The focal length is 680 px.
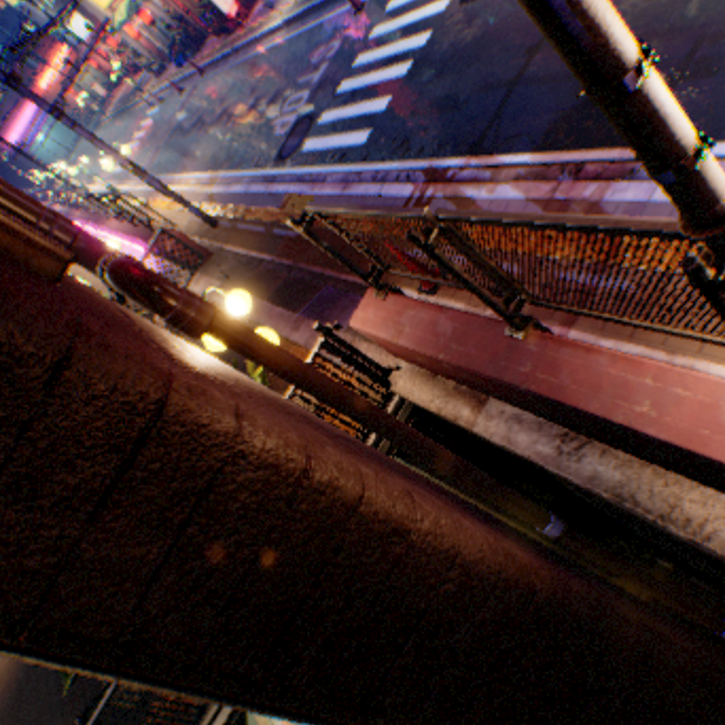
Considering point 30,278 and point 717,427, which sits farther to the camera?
point 717,427

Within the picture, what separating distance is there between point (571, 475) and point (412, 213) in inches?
94.4

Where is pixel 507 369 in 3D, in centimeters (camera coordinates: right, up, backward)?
(117, -8, -535)

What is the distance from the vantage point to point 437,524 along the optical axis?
154 inches

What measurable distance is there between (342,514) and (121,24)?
40.3 metres

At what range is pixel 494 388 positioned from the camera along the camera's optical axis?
583cm

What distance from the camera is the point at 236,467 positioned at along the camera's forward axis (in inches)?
125

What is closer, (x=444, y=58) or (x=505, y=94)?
(x=505, y=94)

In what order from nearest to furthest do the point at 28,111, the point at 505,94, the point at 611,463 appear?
the point at 611,463 → the point at 505,94 → the point at 28,111

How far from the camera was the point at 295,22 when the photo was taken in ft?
75.5

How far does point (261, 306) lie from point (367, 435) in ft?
16.5

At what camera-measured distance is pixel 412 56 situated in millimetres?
13852

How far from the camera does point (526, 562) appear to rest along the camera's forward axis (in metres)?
4.42

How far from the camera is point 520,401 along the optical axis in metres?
5.67

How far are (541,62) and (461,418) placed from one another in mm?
5949

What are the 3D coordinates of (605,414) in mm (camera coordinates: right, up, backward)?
(1619, -362, -4403)

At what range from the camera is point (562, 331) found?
6568 millimetres

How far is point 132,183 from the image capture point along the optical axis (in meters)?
33.3

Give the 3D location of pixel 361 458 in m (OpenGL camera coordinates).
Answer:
(0.00, -0.60, -4.03)

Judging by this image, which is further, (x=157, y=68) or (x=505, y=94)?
(x=157, y=68)

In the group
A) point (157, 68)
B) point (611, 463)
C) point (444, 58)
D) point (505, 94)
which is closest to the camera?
point (611, 463)

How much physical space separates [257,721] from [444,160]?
14.1m

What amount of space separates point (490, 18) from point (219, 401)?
430 inches
